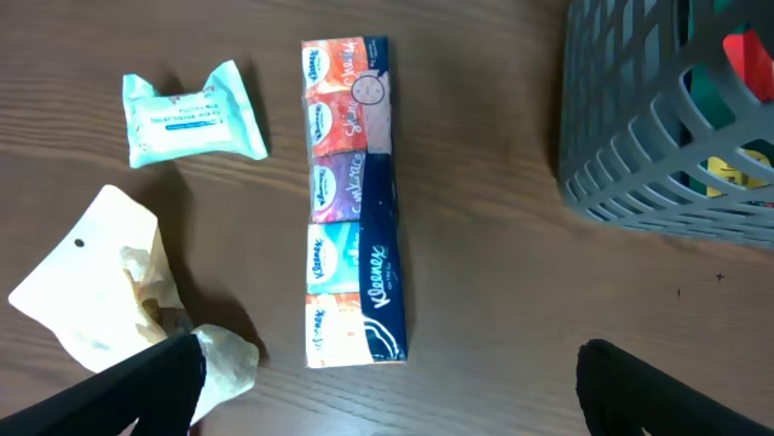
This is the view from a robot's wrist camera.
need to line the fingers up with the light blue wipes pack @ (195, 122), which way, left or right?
left
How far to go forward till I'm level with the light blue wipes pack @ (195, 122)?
26.5 cm
